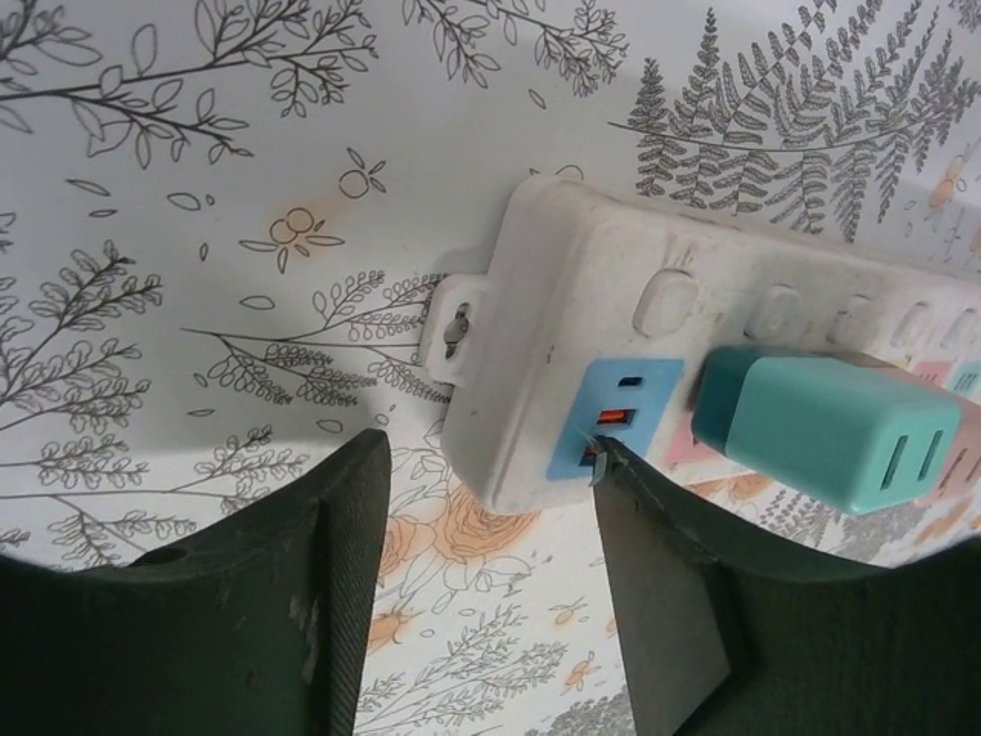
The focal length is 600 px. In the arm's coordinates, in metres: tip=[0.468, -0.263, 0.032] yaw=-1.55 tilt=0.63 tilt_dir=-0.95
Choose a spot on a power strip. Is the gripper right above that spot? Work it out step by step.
Power strip: at (583, 307)
Spot straight below the gripper: (489, 444)
Offset right in the image: about 0.014 m
Offset up in the image: about 0.040 m
Image right, in the arm's axes = (cos(yaw), sin(yaw)) = (cos(-1.55), sin(-1.55)) = (0.021, -1.000)
Image up, in the arm's axes = (-sin(yaw), cos(yaw)) = (1.000, 0.021)
Move = offset right * image right + offset up * image up = 0.014 * (0.021, -1.000) + 0.040 * (1.000, 0.021) = (0.040, -0.013) m
Target = tip + move = (0.468, -0.263) + (0.040, -0.013) = (0.508, -0.276) m
Distance to move = sqrt(0.040^2 + (-0.013)^2) = 0.042 m
Lined up (within 0.02 m)? 0.042 >= 0.02, so no
